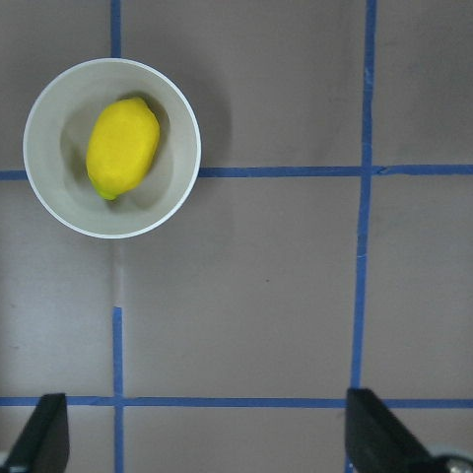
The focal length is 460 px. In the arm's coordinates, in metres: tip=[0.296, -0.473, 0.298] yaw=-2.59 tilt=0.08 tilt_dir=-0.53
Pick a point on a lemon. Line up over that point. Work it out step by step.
Lemon: at (124, 135)
Spot straight below the gripper: (193, 280)
Gap right in the image ≈ -0.057 m
Gap up in the image ≈ 0.136 m
Image right, in the arm's axes = (cos(yaw), sin(yaw)) = (cos(-2.59), sin(-2.59)) = (-0.852, -0.524)
Image up, in the arm's axes = (-sin(yaw), cos(yaw)) = (0.524, -0.852)
Move = gap right × image right + gap up × image up = -0.057 × (-0.852, -0.524) + 0.136 × (0.524, -0.852) = (0.120, -0.086) m
New position = tip + move = (0.296, -0.473) + (0.120, -0.086) = (0.416, -0.559) m
Length of the move = √(0.120² + (-0.086)²) = 0.148 m
Lined up already (within 0.02 m)? 0.148 ≥ 0.02, so no
